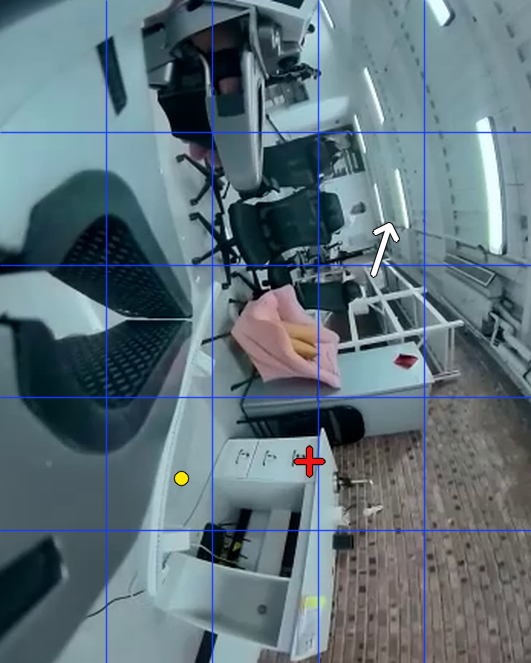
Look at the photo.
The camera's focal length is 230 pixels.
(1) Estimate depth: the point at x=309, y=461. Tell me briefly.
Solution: 4.1ft, roughly.
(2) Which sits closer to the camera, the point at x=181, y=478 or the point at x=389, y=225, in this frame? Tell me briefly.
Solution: That's the point at x=181, y=478.
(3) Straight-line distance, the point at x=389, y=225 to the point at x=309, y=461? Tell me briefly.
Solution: Estimated: 18.3ft.
